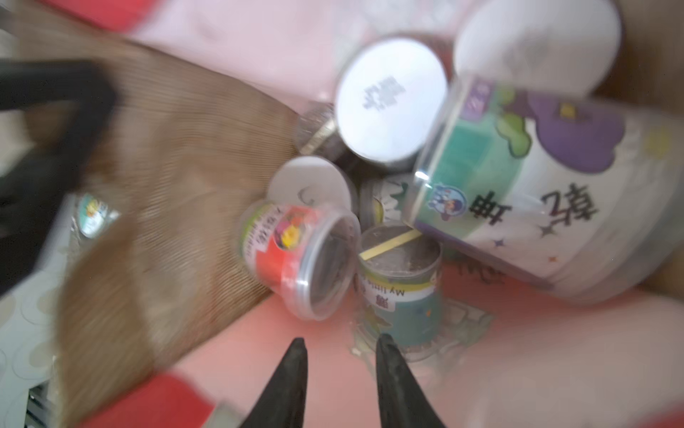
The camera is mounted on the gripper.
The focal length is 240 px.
Please report the distance between the lens and the teal seed jar at pixel (401, 296).
Roughly 13.4 centimeters from the viewpoint.
What depth does the camera see point (369, 147) at?
Maybe 17.9 centimeters.
Say the depth of point (552, 192).
About 9.1 centimeters.
Tell me how far into the scene point (108, 89) sits, measured from the camera.
Depth: 9.8 centimeters.
Please tell me the depth of point (311, 83) as seen from the camera.
It's about 19.1 centimeters away.
What's the z-distance of point (392, 115) from the camera?
Point (392, 115) sits about 17.4 centimeters away.
Point (572, 156) is it farther from camera than point (407, 128)? (yes/no)
No
